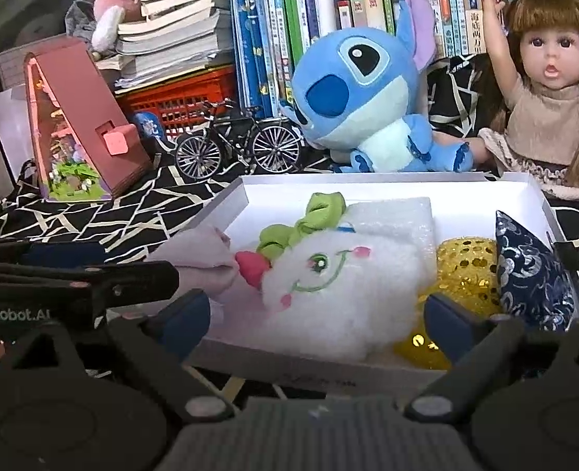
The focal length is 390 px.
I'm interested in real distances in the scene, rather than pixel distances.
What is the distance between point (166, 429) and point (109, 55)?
2.105 feet

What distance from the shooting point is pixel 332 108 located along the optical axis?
1.209 ft

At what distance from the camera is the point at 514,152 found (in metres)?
0.358

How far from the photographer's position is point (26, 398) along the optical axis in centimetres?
5.8

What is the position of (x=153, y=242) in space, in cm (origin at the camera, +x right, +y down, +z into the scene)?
(-14.5, 0.9, 39.6)

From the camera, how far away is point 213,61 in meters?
0.490

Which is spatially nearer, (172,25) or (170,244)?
(170,244)

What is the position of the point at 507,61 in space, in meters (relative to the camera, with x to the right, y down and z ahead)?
(0.209, -0.166, 0.306)

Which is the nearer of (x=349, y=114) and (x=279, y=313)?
(x=279, y=313)

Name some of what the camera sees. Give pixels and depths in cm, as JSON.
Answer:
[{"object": "green scrunchie", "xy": [312, 216], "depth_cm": 26.3}, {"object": "white box", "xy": [377, 187], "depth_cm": 36.9}, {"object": "navy pouch", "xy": [529, 276], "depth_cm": 16.9}, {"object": "white smiling plush", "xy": [341, 281], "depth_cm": 19.8}, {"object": "folded pink cloth", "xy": [200, 255], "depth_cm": 26.0}]

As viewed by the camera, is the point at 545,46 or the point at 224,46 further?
the point at 224,46

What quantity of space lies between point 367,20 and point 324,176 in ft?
0.765

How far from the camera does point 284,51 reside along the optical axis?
1.594 feet

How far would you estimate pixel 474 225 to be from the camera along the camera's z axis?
0.310 metres

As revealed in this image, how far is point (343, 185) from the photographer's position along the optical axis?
381 millimetres

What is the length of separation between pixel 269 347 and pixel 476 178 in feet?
0.824

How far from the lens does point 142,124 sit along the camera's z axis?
0.609 meters

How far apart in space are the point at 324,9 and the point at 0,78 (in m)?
0.602
